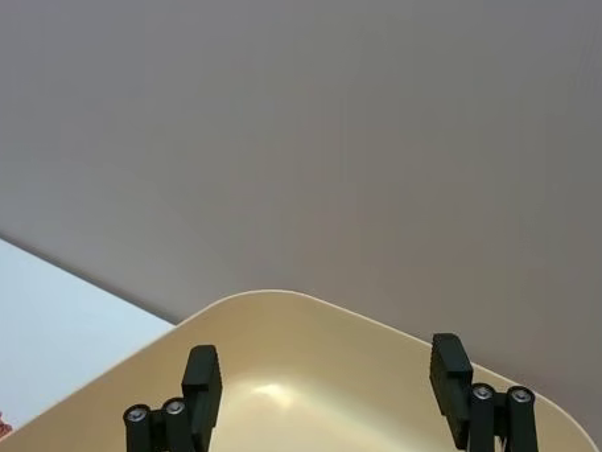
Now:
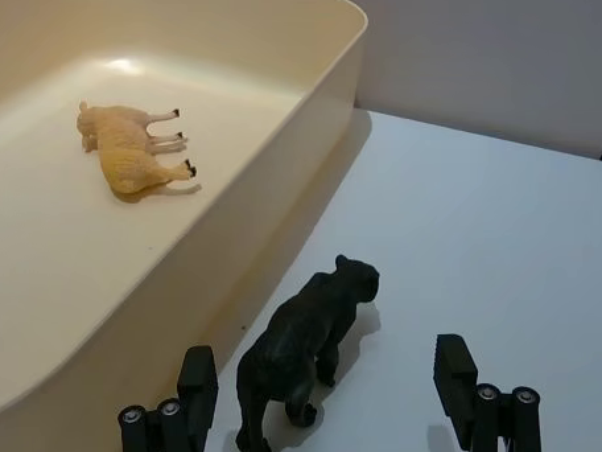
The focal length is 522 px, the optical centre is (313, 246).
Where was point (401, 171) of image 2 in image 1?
out of view
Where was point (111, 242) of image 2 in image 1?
out of view
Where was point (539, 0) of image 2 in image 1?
out of view
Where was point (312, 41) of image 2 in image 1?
hidden
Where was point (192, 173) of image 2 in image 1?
out of view
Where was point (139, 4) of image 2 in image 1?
[299, 336]
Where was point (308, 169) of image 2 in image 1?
out of view
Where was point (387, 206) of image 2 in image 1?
out of view
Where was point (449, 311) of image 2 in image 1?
out of view
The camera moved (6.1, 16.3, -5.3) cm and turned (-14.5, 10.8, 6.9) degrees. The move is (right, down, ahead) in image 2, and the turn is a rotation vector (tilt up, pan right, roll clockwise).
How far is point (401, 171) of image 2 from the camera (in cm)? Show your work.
Same point in image 1: out of view, so can't triangulate
Depth ≈ 33.9 cm
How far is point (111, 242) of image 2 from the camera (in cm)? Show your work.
Same point in image 1: out of view, so can't triangulate
Depth ≈ 29.7 cm
